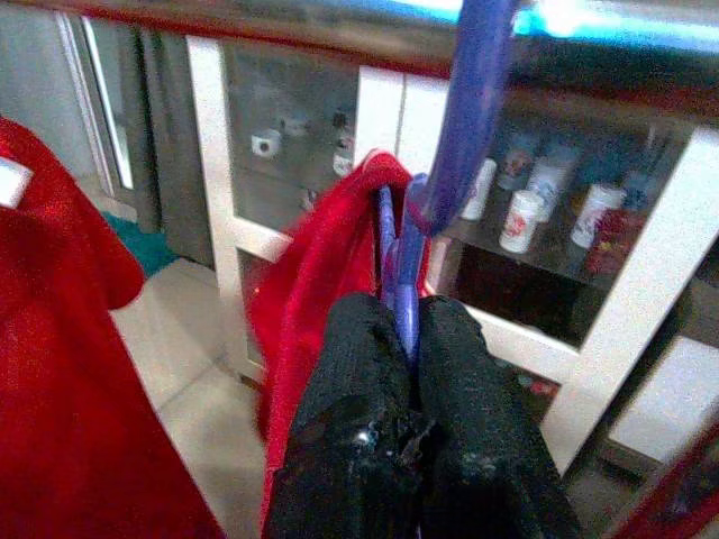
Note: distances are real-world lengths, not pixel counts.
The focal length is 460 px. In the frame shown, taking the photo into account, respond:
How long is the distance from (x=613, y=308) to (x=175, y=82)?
1.09 m

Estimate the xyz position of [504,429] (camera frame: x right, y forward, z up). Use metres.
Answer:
(0.019, 0.060, -0.022)

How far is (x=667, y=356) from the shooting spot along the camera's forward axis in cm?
58.0

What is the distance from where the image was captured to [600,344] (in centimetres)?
60.2

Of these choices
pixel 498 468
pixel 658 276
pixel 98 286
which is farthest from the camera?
pixel 658 276

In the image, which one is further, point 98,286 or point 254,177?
point 254,177

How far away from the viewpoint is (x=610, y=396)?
629mm

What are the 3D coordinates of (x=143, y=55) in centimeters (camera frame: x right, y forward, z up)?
(-54.9, 114.9, 52.7)

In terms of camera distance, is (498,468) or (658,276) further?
(658,276)

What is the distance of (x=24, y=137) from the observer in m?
0.35

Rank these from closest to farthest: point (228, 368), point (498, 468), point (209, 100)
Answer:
point (498, 468) < point (209, 100) < point (228, 368)

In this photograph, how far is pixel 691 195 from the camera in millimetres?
478

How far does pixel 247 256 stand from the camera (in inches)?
35.00

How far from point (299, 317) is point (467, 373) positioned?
7.3 cm

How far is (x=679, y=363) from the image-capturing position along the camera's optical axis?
579mm

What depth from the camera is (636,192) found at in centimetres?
59.4

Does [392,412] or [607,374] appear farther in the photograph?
[607,374]

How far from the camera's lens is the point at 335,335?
0.07m

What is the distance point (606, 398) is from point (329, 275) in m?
0.64

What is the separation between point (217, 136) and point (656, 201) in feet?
2.14

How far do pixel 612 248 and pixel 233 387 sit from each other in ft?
2.91

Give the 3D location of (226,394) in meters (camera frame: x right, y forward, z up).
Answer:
(-0.322, 1.096, -0.316)

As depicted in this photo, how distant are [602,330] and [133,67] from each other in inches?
48.17
